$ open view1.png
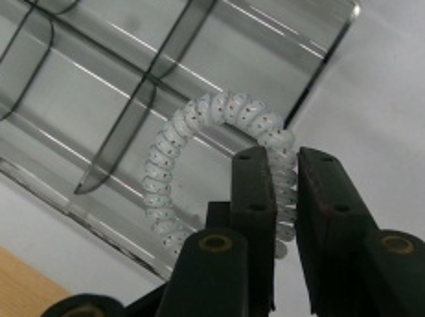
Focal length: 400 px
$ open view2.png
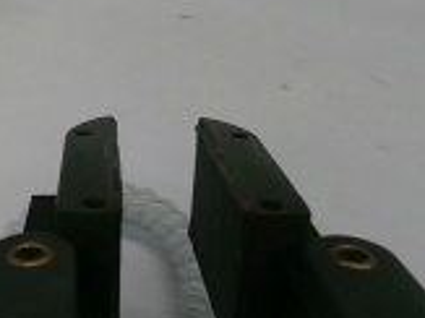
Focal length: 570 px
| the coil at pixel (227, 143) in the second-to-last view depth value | 18.8cm. |
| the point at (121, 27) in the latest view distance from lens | 17.7cm. |
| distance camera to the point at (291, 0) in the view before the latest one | 18.4cm. |
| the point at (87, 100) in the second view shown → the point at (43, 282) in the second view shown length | 10.1cm. |
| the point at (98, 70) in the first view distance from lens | 19.9cm. |
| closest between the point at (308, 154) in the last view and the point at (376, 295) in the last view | The point at (376, 295) in the last view. |
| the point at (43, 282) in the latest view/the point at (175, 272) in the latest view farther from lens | The point at (175, 272) in the latest view. |
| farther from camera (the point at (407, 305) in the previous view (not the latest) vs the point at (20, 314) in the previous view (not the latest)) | The point at (20, 314) in the previous view (not the latest). |
